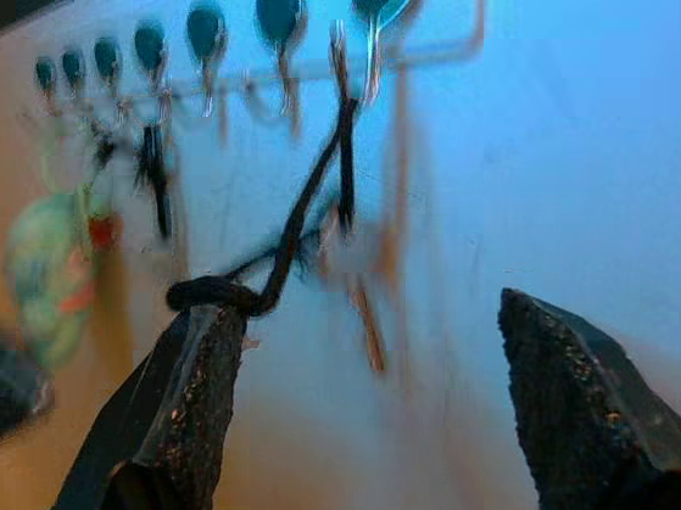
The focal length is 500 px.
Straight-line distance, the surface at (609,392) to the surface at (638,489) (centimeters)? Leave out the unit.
1.3
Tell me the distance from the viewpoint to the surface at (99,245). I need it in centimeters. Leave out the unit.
27.2
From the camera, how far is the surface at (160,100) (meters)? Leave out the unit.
0.218
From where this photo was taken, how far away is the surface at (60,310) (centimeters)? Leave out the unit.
27.0
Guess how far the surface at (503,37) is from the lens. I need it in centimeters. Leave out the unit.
12.3
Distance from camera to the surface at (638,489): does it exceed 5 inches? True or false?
false
